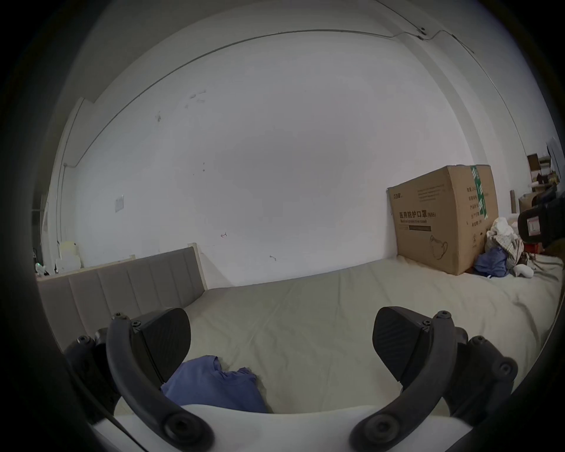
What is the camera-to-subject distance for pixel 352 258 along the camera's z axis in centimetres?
110.5

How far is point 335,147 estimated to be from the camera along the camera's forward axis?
3.589 feet

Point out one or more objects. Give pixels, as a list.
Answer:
- shirt [211, 388]

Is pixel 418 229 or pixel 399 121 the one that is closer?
pixel 418 229

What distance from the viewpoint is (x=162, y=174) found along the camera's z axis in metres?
1.24

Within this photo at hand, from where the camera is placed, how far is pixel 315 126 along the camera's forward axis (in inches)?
43.42

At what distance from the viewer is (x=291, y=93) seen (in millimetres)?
1111

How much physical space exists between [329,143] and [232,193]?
80.3 cm

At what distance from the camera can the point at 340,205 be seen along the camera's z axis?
1106mm

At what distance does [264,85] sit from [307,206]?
1.16m

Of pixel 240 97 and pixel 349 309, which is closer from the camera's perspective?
pixel 349 309

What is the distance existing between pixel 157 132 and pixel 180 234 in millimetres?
1161

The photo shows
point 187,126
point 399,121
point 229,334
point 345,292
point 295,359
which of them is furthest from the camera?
point 187,126

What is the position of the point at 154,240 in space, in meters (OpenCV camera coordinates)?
(-1.186, 0.126, 1.250)

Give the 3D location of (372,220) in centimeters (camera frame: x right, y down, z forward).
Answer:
(64.6, -4.4, 108.6)

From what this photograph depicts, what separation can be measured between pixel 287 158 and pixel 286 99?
1.844ft

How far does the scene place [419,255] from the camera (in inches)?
30.92

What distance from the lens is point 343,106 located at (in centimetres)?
107.0
